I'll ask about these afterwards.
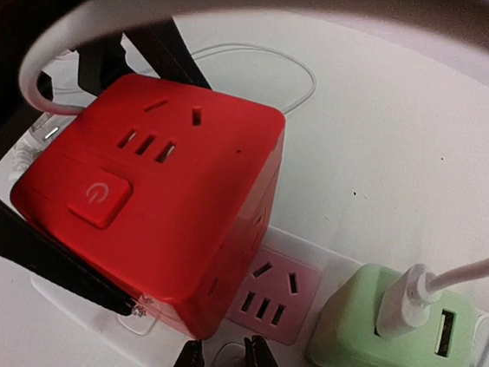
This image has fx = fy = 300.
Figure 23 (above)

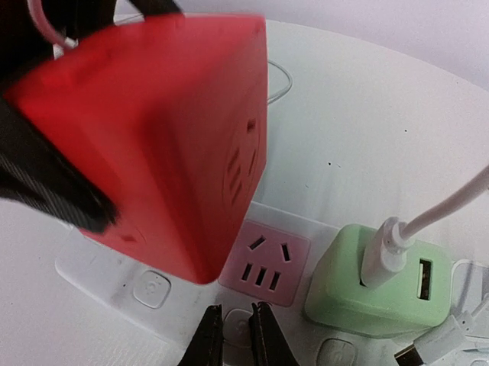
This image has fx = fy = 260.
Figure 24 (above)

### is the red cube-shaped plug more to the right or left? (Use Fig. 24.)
Left

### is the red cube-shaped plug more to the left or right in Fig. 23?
Left

